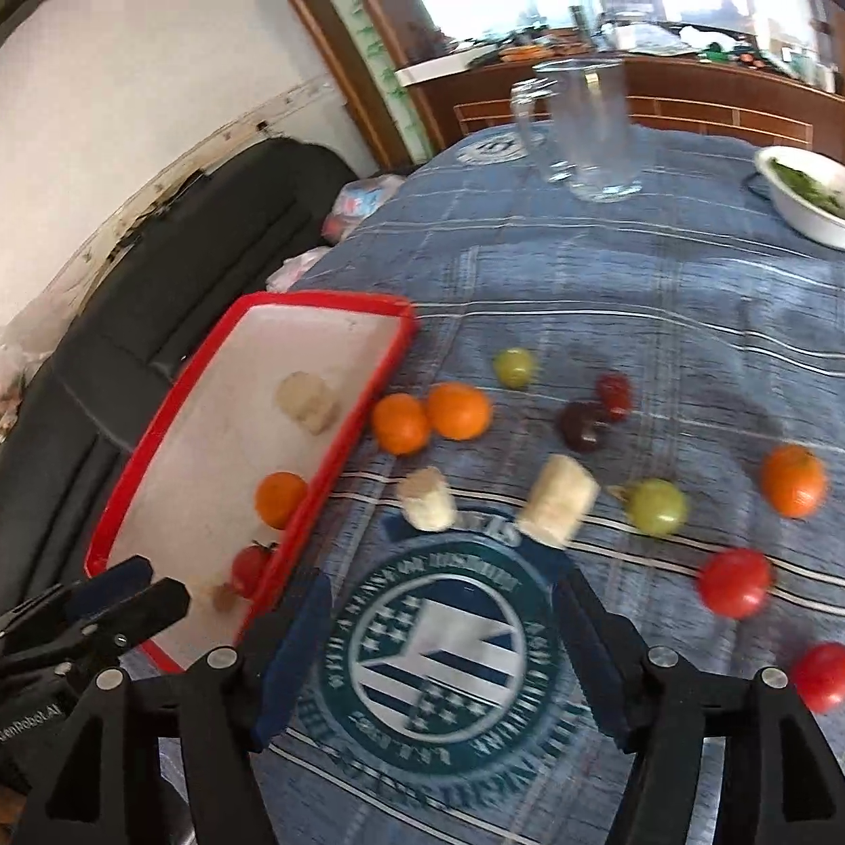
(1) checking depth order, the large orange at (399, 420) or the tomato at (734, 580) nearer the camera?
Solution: the tomato
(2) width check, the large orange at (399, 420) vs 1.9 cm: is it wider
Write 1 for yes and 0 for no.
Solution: 1
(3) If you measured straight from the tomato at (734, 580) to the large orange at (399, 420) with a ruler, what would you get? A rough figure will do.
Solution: 7 in
